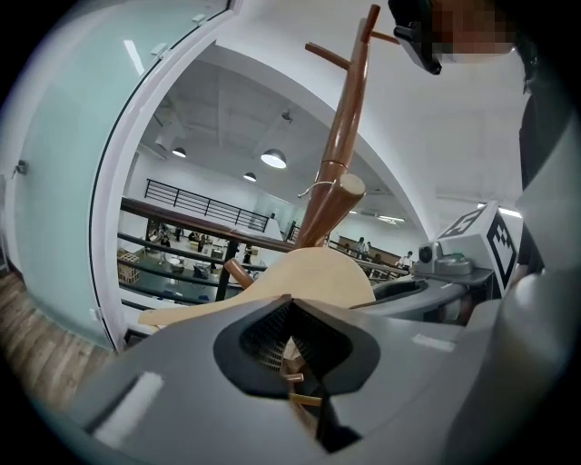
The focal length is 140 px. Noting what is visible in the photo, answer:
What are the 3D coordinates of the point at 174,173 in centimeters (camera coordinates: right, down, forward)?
(-518.7, -255.6, 478.5)

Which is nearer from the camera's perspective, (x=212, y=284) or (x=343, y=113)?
(x=343, y=113)

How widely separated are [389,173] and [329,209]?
2071 millimetres

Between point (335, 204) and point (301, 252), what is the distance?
0.05m

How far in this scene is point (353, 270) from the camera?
11.4 cm

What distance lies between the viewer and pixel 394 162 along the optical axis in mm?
1495

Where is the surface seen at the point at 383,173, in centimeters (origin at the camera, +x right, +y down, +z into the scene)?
(126.7, -78.2, 158.8)

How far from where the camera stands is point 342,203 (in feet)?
0.24

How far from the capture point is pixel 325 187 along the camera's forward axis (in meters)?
0.14

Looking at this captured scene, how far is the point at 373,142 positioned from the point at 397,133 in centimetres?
79.7

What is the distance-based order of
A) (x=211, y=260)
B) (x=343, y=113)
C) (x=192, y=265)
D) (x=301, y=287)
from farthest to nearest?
(x=192, y=265) → (x=211, y=260) → (x=343, y=113) → (x=301, y=287)

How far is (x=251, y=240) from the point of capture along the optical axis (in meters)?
0.91

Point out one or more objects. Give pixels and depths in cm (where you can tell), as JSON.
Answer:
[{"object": "wire hook", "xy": [315, 184]}, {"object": "coat rack", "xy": [341, 144], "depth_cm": 13.2}]

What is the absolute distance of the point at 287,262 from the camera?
0.11 metres

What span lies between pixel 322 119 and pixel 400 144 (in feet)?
4.74

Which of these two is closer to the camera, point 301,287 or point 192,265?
point 301,287

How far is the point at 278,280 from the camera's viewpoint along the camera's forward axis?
0.11 meters

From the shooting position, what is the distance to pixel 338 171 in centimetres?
13.6
